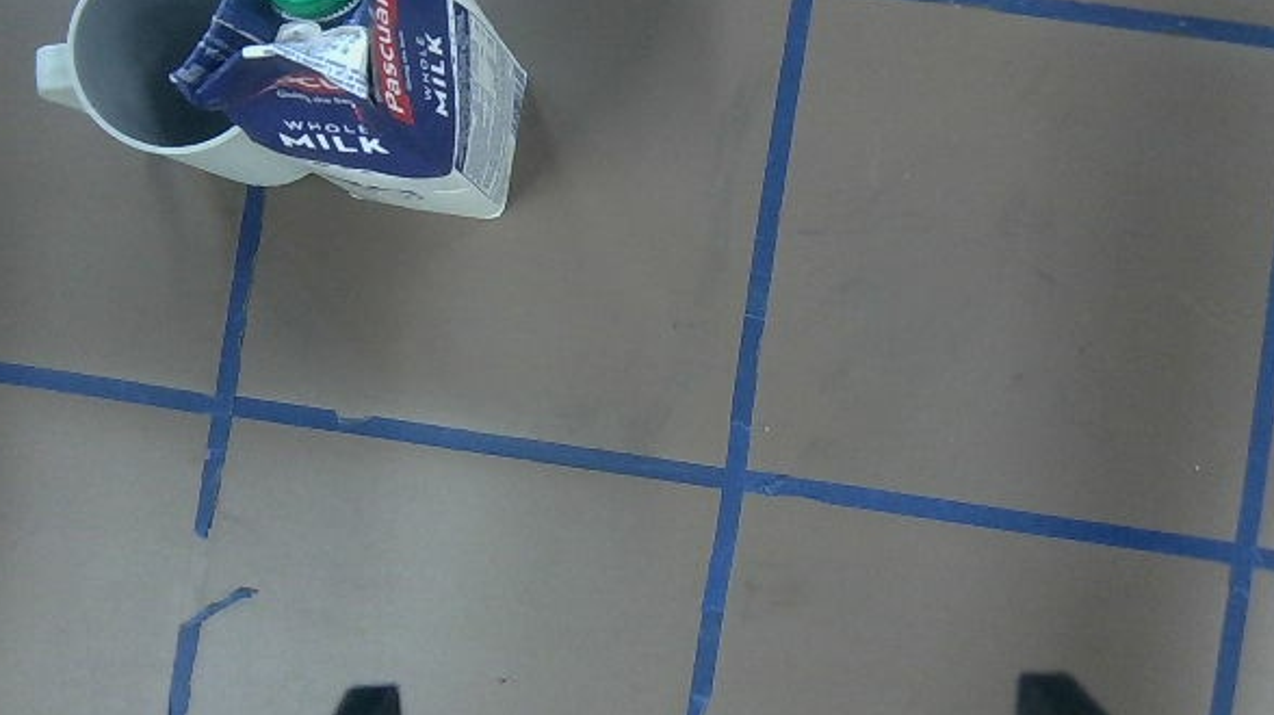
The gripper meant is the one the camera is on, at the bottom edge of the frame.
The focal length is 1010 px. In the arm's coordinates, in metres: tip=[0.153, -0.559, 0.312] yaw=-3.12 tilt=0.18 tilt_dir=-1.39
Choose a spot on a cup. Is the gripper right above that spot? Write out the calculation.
Cup: pixel (144, 11)
Where the gripper would land: (678, 508)
Error right in the picture ≈ -0.215 m
Error up in the picture ≈ 0.214 m
Picture right, in the arm's axes = (cos(yaw), sin(yaw)) = (cos(-3.12), sin(-3.12)) = (-1.000, -0.022)
Picture up, in the arm's axes = (-sin(yaw), cos(yaw)) = (0.022, -1.000)
Move = error right * picture right + error up * picture up = -0.215 * (-1.000, -0.022) + 0.214 * (0.022, -1.000) = (0.220, -0.209) m
Target = tip + move = (0.153, -0.559) + (0.220, -0.209) = (0.373, -0.768) m
Distance to move = sqrt(0.220^2 + (-0.209)^2) = 0.303 m
Lined up (within 0.02 m)? 0.303 >= 0.02, so no
